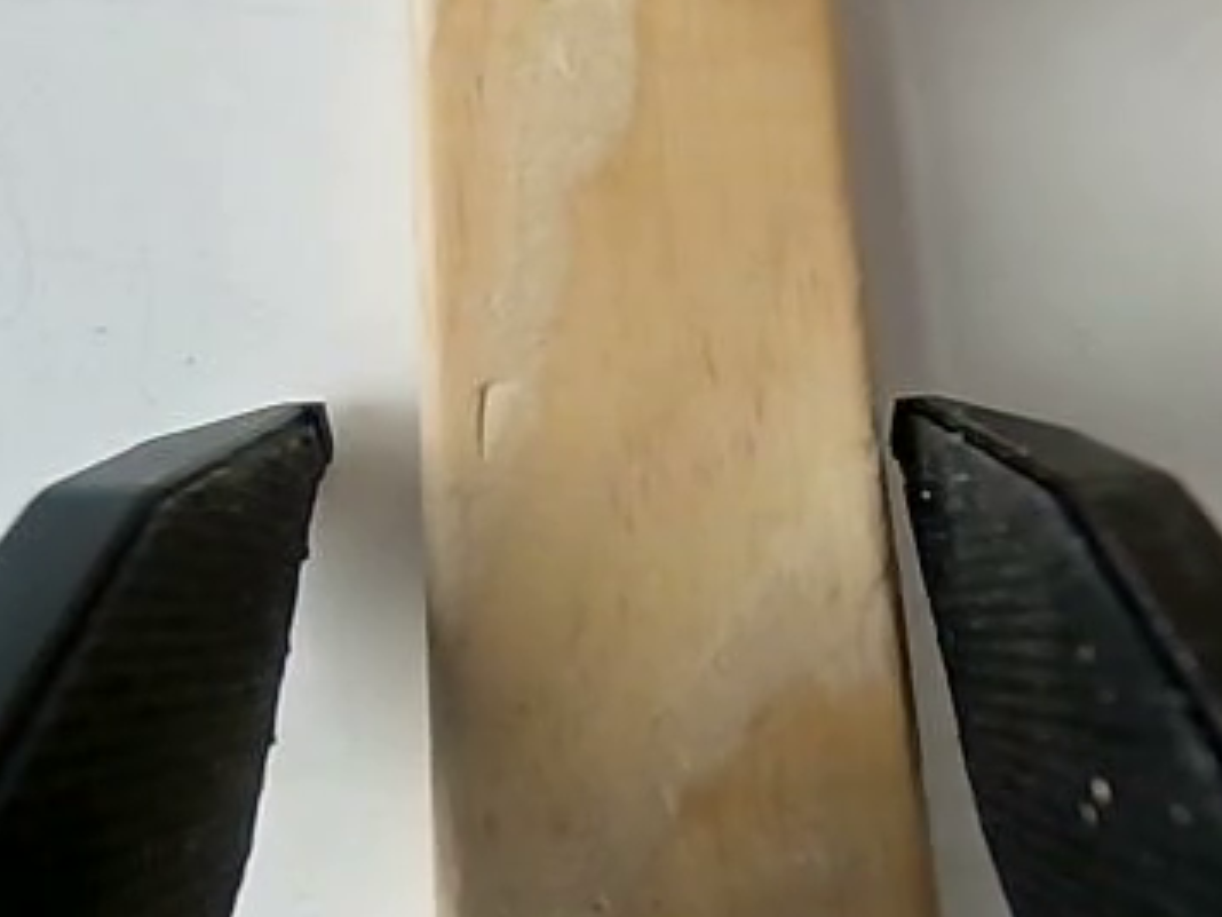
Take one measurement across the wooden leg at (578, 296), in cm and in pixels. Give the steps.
Physical span ≈ 3.7 cm
Edge pixels: (426, 303), (854, 286)
Span in the image = √((854 - 426)² + (303 - 286)²) = 428 px
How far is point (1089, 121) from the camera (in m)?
0.123
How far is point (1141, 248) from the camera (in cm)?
12.1
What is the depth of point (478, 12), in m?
0.092
